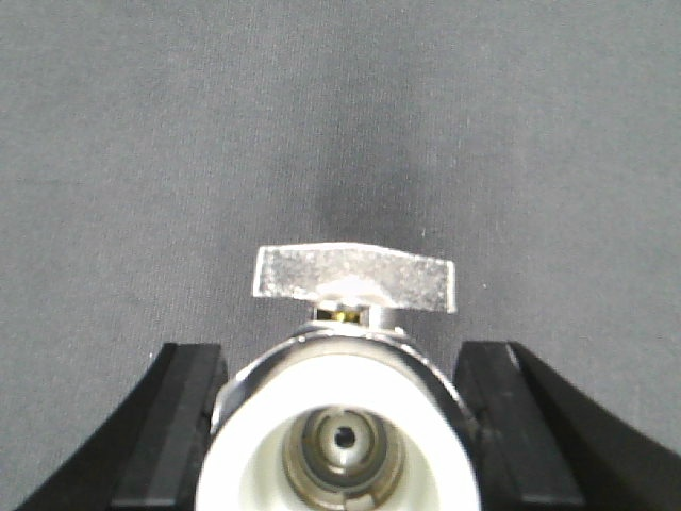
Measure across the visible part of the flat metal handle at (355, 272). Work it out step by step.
Real span ≈ 1.5 cm
Opposite edges: (354, 306), (356, 243)
Span in pixels = sqrt((356 - 354)^2 + (306 - 243)^2) = 63 px
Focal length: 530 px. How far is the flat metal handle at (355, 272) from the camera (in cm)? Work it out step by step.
Distance = focal length * real span / span in pixels = 530 * 1.5 / 63 = 12.6 cm
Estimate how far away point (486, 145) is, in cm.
33.3
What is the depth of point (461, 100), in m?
0.339
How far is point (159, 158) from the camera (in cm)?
32.8
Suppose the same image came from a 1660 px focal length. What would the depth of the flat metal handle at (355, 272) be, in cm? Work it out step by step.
Distance = focal length * real span / span in pixels = 1660 * 1.5 / 63 = 39.5 cm
